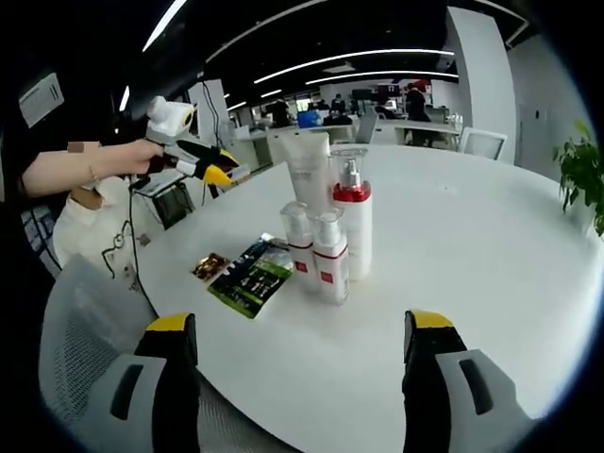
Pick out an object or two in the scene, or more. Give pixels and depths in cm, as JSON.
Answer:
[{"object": "small gold sachet", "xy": [209, 265], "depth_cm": 34.8}, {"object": "red collar", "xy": [352, 193], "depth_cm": 19.4}, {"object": "green sachet", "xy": [249, 276], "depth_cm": 30.2}, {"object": "white tube", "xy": [310, 170], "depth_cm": 21.7}]

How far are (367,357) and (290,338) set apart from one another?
0.293 feet

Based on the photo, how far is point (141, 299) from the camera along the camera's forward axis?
0.28m

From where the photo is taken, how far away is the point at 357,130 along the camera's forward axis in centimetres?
221.6

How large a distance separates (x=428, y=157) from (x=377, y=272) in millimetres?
720

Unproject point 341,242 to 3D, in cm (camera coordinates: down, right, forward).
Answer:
(1.4, 4.1, 18.9)

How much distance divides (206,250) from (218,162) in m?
0.19

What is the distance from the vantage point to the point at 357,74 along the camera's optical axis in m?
4.14

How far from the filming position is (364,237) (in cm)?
21.8

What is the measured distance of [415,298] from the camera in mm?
208

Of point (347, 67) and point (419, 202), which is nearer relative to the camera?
point (419, 202)

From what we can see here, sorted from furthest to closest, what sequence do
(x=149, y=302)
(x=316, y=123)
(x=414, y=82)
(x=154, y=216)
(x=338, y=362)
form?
(x=414, y=82), (x=316, y=123), (x=154, y=216), (x=149, y=302), (x=338, y=362)

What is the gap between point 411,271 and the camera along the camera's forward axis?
0.25 meters

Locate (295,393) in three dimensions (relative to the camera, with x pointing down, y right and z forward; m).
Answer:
(0.162, -0.003, 0.145)

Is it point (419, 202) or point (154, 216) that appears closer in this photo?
point (419, 202)

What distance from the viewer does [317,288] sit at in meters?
0.24

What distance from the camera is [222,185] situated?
12.32 inches

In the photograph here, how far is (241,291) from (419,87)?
6111 mm
